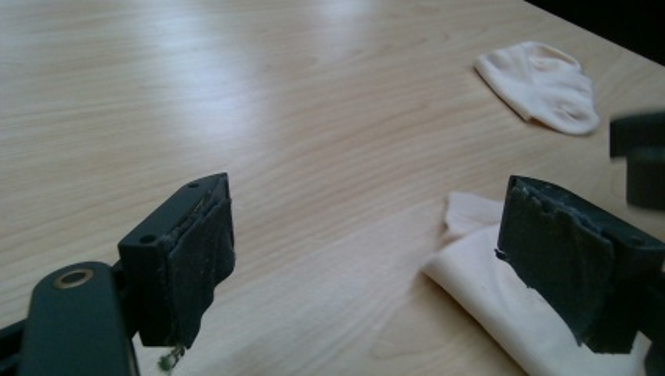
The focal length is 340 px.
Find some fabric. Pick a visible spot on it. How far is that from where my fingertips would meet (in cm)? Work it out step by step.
Where the fingertips would meet: pixel (363, 207), depth ≈ 11.2 cm
Fabric: pixel (532, 74), depth ≈ 29.9 cm
Forward = object depth - fingertip depth = 29.9 - 11.2 = 18.7 cm
Right of the fingertips ≈ 16.8 cm
Down from the fingertips ≈ -10.7 cm
Straight-line distance = sqrt(forward^2 + right^2 + down^2) = sqrt(18.7^2 + 16.8^2 + (-10.7)^2) = 27.3 cm
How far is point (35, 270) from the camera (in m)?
0.140
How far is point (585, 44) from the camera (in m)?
0.409
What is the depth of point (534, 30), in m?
0.420
